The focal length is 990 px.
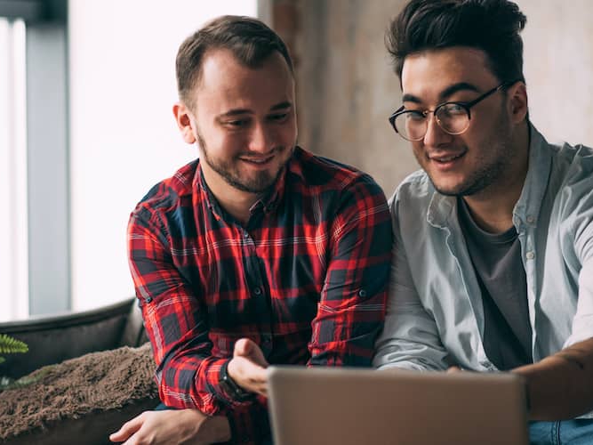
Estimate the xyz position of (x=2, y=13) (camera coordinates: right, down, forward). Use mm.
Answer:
(-923, -654, 3098)

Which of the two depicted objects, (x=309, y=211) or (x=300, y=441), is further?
(x=309, y=211)

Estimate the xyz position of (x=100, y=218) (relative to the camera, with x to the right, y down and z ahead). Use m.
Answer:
(-0.64, -0.01, 3.20)

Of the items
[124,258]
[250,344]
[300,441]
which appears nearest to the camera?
[300,441]

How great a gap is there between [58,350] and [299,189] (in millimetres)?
727

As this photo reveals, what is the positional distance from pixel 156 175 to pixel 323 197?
1.40 meters

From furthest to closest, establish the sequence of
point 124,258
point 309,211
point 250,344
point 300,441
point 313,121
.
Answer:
1. point 313,121
2. point 124,258
3. point 309,211
4. point 250,344
5. point 300,441

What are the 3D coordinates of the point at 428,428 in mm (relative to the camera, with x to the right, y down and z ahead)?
(148, 231, 1112)

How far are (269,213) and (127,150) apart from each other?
1.39 meters

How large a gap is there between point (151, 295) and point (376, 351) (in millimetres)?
441

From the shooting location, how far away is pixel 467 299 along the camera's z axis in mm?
1849

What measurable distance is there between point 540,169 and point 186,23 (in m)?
1.67

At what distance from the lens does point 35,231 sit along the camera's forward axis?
10.7 feet

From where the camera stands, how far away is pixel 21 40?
322 centimetres

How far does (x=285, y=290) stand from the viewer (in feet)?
6.15

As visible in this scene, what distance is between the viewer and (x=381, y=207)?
188 cm

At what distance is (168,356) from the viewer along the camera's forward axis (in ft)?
6.09

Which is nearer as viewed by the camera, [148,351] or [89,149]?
[148,351]

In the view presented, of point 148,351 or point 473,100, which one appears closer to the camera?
point 473,100

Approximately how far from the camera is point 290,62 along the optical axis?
190 centimetres

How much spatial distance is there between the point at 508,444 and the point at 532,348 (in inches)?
29.2

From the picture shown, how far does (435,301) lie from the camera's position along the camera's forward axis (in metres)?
1.88

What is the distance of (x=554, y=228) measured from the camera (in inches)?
69.4
